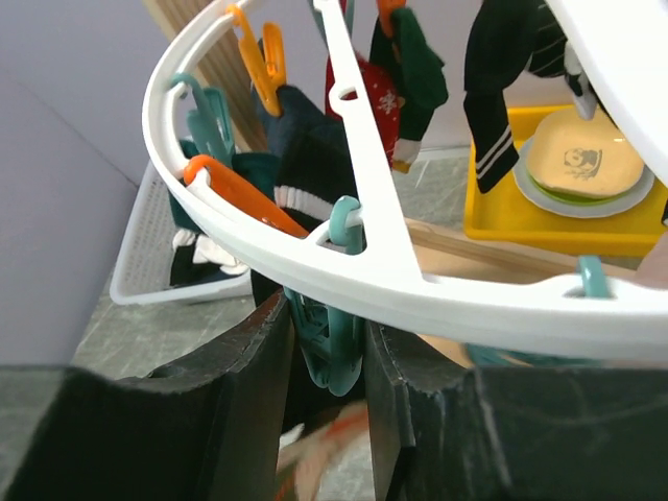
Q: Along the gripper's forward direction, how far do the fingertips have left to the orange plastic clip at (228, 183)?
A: Approximately 2.3 cm
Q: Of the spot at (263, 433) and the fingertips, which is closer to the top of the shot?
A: The fingertips
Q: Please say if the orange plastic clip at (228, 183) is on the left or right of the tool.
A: Left
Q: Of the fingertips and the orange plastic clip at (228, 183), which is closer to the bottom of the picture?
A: The fingertips
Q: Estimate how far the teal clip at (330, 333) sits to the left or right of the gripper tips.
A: 0.2 cm to the right
